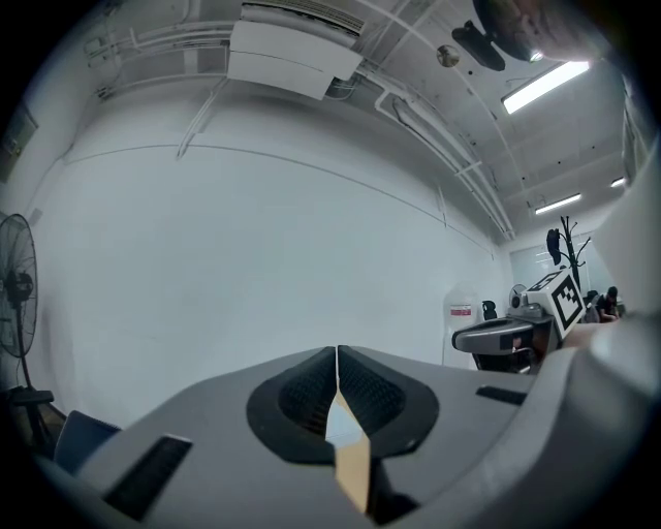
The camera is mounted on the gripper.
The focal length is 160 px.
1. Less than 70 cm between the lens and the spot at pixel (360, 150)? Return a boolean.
false
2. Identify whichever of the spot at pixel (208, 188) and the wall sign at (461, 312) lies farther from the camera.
the wall sign at (461, 312)
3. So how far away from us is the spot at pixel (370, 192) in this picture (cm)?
122.5 cm
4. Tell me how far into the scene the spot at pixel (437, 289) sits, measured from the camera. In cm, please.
137.7 cm
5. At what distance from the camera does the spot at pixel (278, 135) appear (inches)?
38.2 in
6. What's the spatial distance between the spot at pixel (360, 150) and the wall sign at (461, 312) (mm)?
1871 mm
